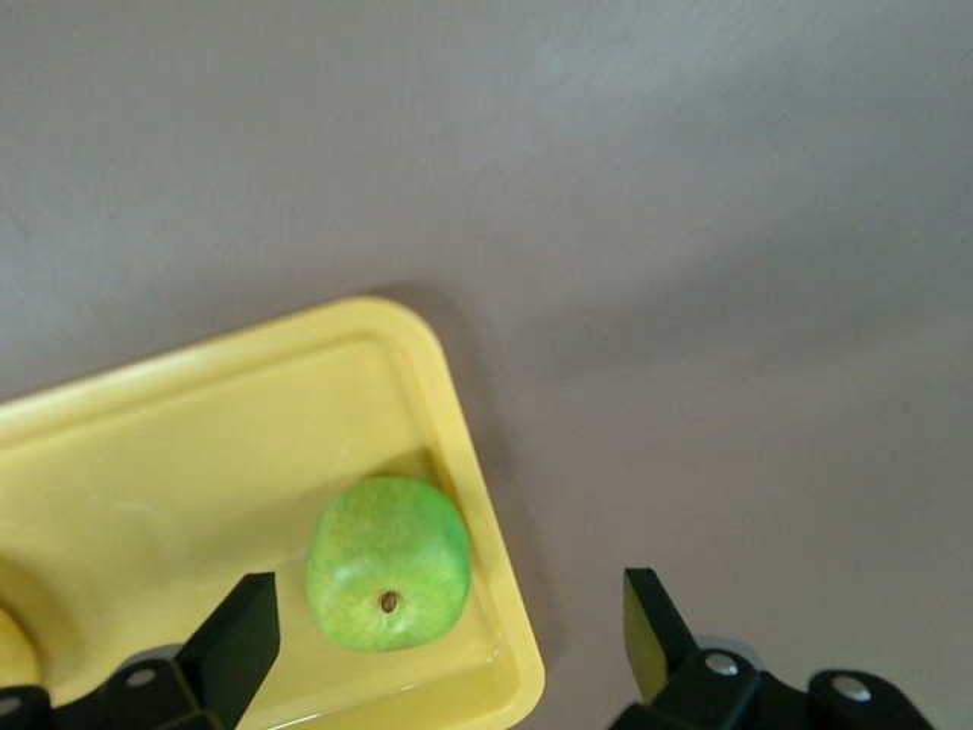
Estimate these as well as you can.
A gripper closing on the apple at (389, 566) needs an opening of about 7.4 cm.
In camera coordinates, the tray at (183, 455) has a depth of 29.7 cm.
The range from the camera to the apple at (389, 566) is 25.4 cm.
